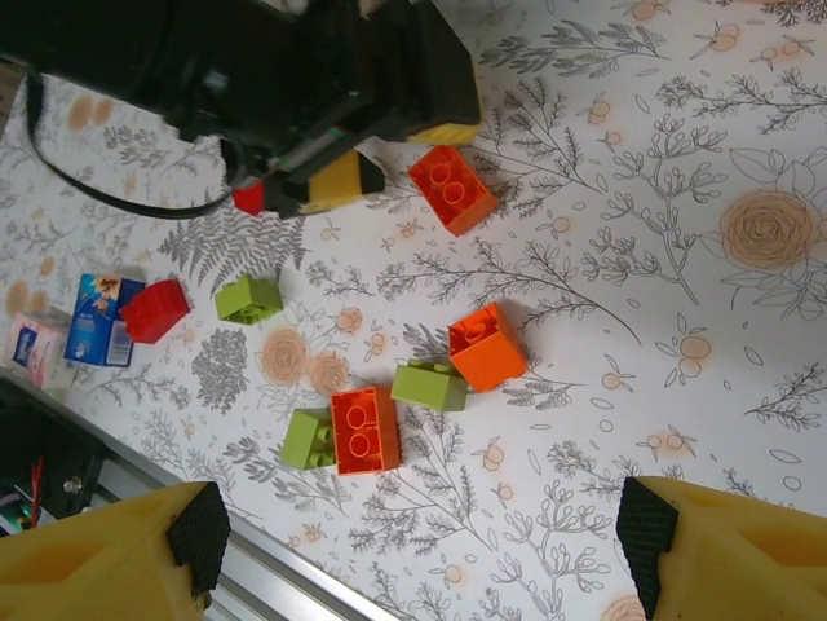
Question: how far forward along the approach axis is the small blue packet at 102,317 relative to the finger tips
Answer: ~29.5 centimeters

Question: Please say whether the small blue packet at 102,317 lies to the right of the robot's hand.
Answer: no

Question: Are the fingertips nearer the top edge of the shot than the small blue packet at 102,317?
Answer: no

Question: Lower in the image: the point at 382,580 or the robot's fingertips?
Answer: the point at 382,580

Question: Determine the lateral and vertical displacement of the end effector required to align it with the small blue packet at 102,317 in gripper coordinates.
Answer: left 25.2 centimeters; down 10.4 centimeters

